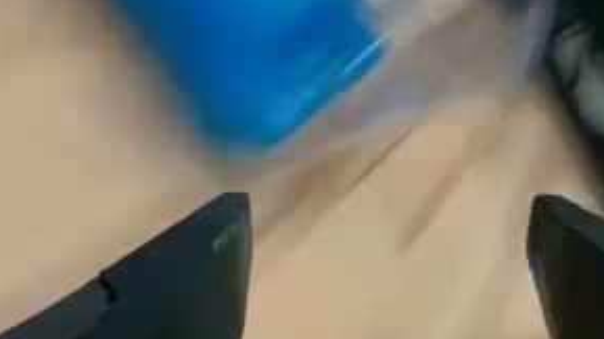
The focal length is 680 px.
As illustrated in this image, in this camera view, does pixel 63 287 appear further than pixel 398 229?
No

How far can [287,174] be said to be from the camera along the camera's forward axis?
0.927ft

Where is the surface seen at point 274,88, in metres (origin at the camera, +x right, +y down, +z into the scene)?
(-0.009, -0.028, 0.232)

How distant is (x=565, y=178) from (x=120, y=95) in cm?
43.3

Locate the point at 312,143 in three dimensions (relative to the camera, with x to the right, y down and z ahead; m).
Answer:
(0.005, -0.012, 0.308)

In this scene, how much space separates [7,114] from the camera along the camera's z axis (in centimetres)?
18.8

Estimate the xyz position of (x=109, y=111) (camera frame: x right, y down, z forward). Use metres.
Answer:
(-0.061, -0.019, 0.218)

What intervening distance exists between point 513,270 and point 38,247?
315 millimetres

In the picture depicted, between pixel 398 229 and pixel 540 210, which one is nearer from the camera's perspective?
pixel 540 210

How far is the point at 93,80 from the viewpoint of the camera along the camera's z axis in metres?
0.217

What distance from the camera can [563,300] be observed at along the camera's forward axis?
95 millimetres

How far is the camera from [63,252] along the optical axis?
18.7 cm

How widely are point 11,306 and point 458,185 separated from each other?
0.296 meters

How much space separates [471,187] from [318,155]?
156 millimetres

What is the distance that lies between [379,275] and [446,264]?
0.068m

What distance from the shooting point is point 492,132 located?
19.24 inches

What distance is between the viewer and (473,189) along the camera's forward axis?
1.403 ft

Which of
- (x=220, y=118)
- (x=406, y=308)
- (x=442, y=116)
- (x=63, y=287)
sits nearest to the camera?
(x=63, y=287)

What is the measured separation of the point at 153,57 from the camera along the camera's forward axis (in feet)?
0.797

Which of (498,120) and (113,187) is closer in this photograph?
(113,187)

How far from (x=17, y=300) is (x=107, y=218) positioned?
0.037 m

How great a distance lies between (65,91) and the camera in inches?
8.14

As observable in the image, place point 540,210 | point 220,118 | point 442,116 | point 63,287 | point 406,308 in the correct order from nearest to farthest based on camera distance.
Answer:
point 540,210 < point 63,287 < point 220,118 < point 406,308 < point 442,116
